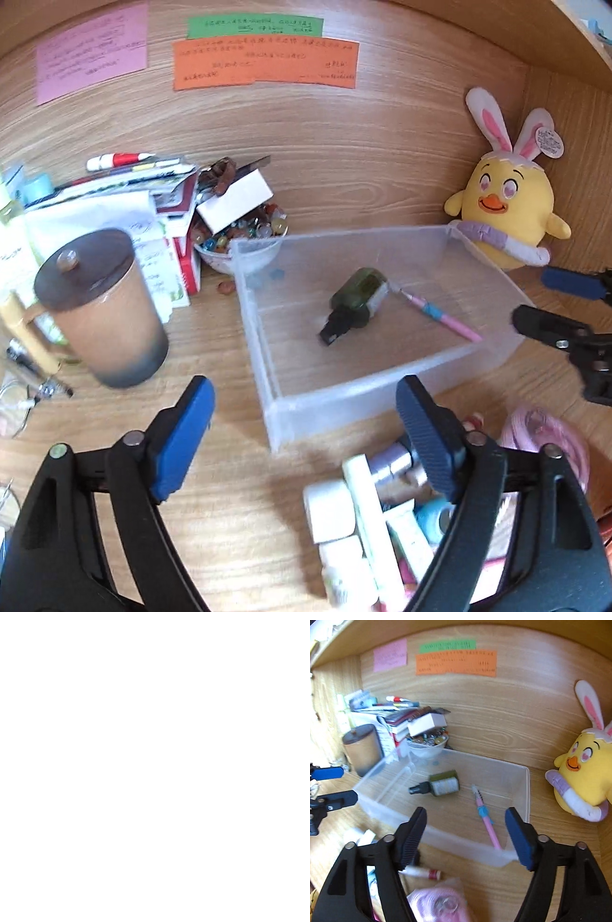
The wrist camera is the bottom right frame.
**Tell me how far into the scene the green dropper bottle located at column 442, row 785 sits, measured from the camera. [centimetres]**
It's roughly 25.5 cm from the lens.

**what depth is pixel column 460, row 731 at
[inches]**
Maybe 14.5 in.

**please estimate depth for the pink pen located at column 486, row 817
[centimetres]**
About 22.8 cm from the camera.

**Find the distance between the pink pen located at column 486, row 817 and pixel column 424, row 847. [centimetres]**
It's about 11.3 cm.

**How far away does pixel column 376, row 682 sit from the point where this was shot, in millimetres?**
It's about 350 mm away.

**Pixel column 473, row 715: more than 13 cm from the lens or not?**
yes

